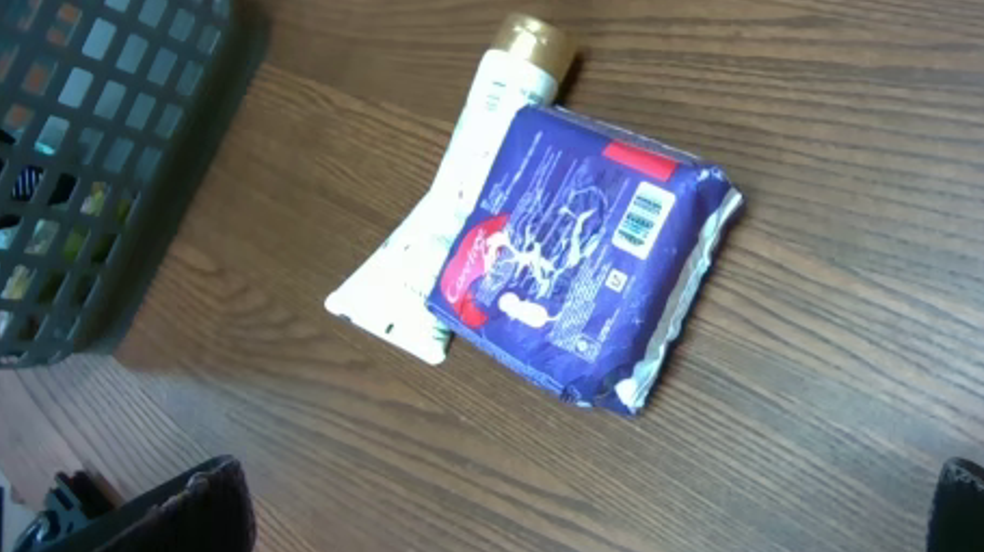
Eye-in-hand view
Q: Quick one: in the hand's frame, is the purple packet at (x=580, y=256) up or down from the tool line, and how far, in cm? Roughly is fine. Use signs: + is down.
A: 8
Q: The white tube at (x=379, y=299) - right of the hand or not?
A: No.
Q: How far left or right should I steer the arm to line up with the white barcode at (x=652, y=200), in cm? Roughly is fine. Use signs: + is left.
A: -3
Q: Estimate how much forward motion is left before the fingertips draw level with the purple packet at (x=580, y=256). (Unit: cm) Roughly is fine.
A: 23
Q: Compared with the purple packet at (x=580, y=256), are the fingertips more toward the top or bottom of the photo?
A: Bottom.
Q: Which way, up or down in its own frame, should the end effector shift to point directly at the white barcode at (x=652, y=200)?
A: down
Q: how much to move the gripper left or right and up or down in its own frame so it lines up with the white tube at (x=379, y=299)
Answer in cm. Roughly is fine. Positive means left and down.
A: [12, 13]
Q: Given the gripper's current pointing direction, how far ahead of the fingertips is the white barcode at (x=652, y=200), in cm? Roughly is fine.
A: 23
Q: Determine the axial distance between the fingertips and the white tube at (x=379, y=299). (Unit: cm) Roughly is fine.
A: 29
